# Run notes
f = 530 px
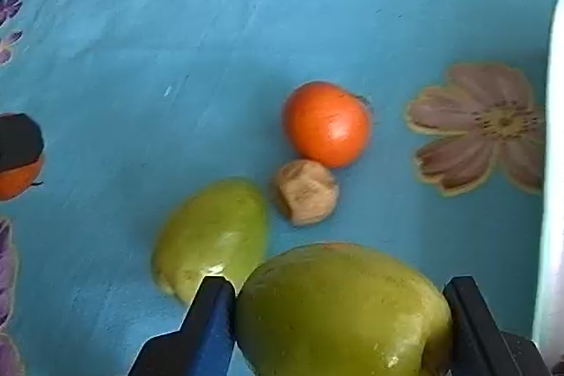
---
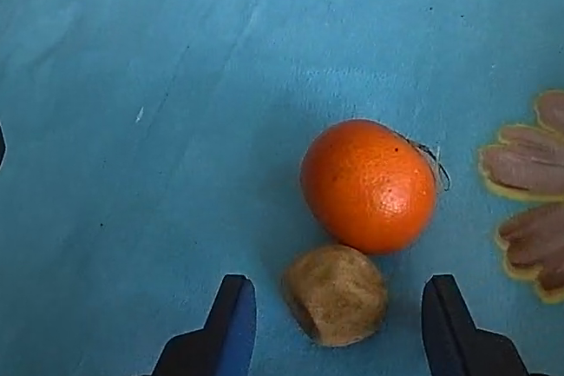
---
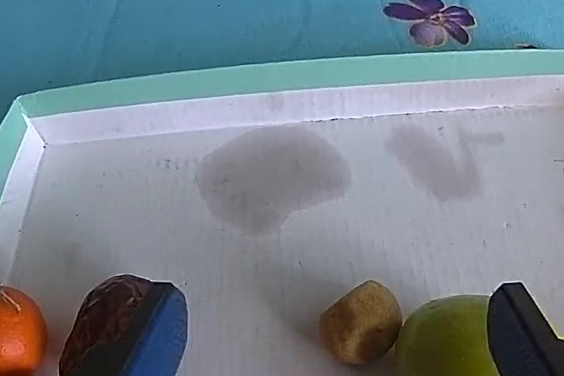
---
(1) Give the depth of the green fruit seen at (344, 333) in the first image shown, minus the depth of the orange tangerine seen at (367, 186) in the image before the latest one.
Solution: -28 millimeters.
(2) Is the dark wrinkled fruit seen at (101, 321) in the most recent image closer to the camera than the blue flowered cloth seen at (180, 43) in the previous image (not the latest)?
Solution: Yes.
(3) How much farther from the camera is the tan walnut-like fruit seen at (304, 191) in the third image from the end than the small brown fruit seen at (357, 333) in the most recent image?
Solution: 39 millimeters.
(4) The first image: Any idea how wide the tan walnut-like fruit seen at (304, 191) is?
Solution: 23 millimeters.
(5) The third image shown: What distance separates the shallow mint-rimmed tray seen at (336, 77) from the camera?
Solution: 214 millimeters.
